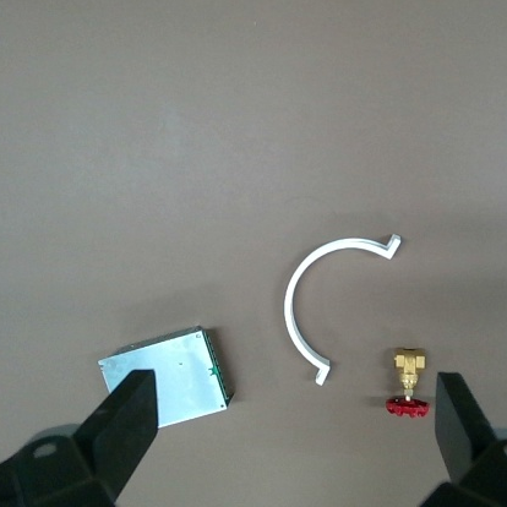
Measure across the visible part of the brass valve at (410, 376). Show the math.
Physical size ≈ 5.8 cm
Opposite edges: (410, 349), (410, 399)
Size in pixels = 399 - 349 = 50 px
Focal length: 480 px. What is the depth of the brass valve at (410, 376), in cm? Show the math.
Depth = focal length * physical size / size in pixels = 480 * 5.8 / 50 = 55.7 cm
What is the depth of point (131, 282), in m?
0.583
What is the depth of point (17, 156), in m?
0.574
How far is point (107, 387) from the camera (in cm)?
55.3
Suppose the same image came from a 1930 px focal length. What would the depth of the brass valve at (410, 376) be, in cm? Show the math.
Depth = focal length * physical size / size in pixels = 1930 * 5.8 / 50 = 223.9 cm
